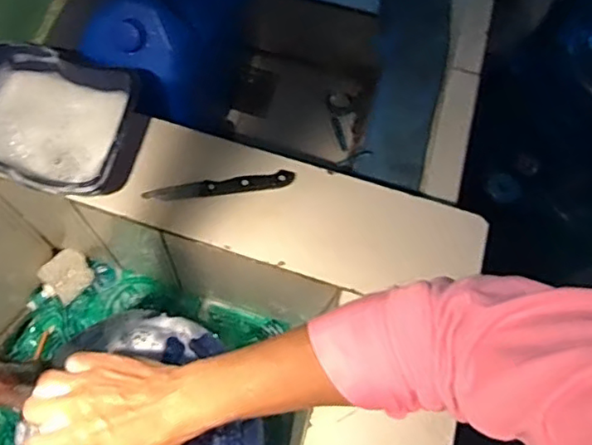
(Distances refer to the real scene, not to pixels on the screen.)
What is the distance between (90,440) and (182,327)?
218 millimetres

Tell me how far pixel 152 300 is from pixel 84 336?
13.92 inches

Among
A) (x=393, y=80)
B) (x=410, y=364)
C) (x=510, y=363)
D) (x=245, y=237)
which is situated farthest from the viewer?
(x=393, y=80)

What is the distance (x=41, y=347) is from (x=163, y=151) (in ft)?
1.508

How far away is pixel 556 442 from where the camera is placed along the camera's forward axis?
343 mm

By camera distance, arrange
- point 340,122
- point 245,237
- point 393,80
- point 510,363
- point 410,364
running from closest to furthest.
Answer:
point 510,363 < point 410,364 < point 245,237 < point 393,80 < point 340,122

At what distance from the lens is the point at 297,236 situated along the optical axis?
2.255 ft

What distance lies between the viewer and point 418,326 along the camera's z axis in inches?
16.83

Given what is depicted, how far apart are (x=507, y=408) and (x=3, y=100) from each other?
0.608 meters

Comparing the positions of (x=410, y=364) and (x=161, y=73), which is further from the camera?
(x=161, y=73)

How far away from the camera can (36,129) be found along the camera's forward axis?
651mm

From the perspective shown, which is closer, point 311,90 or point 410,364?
point 410,364

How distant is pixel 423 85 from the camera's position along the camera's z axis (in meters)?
0.951

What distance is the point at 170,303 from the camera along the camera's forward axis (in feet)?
3.304

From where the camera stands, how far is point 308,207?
2.293 ft

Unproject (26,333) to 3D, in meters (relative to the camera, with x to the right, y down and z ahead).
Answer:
(-0.446, 0.183, 0.925)

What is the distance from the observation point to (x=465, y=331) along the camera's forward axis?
0.401 m

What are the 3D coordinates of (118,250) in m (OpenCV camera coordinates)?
(-0.316, 0.050, 1.005)

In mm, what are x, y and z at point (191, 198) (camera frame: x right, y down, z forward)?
(-125, -28, 680)

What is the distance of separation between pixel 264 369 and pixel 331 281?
0.233 m

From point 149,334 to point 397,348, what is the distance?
29.5 centimetres

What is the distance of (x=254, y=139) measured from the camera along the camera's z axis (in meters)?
1.164
